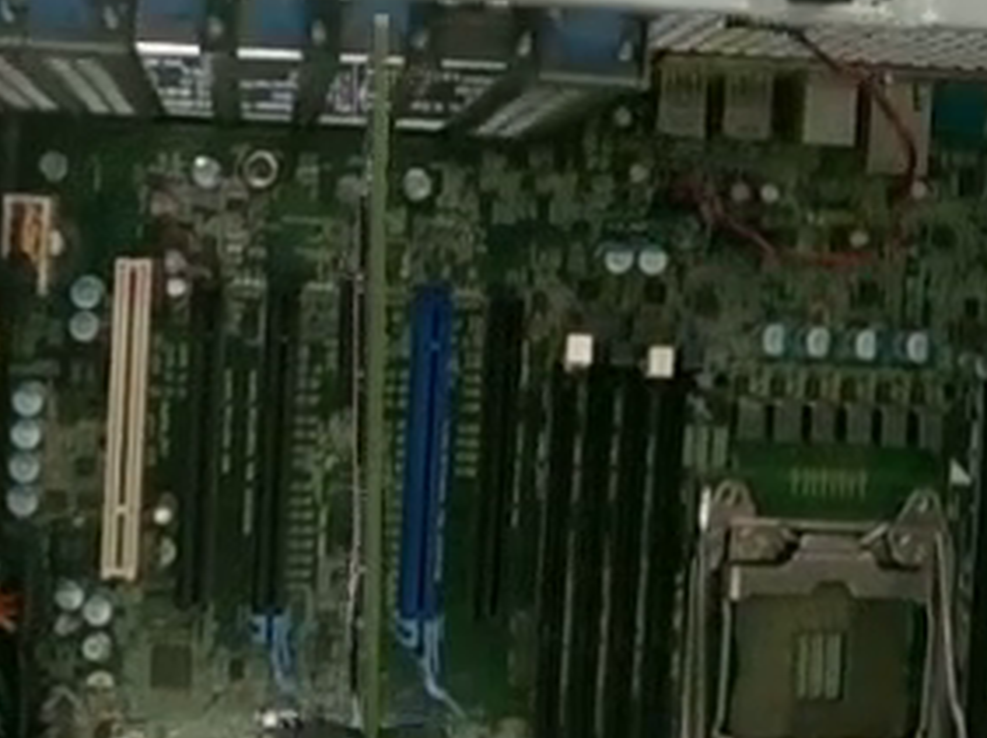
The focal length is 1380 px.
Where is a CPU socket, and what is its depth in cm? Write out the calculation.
Pixel: (820, 634)
Edge pixels: (687, 659), (956, 669)
Apparent size = √((956 - 687)² + (669 - 659)²) = 269 px
Actual size ≈ 7.9 cm
Distance = focal length · actual size / apparent size = 1380 · 7.9 / 269 = 40.5 cm
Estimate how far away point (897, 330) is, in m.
0.39
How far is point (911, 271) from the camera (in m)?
0.39
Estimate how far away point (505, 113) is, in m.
0.33
